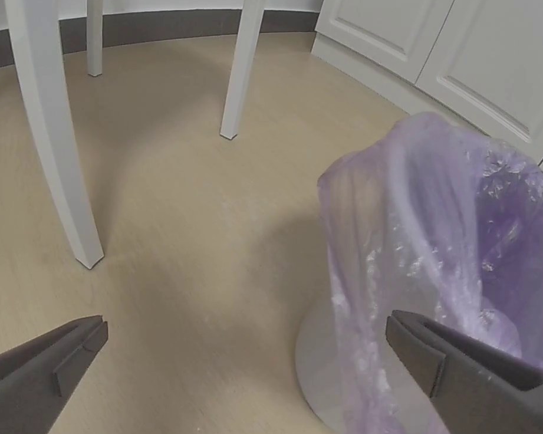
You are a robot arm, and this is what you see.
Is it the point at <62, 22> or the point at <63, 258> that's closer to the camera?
the point at <63, 258>

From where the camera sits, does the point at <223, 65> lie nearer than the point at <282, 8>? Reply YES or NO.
YES

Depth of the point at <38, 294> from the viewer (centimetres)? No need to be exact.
28 cm

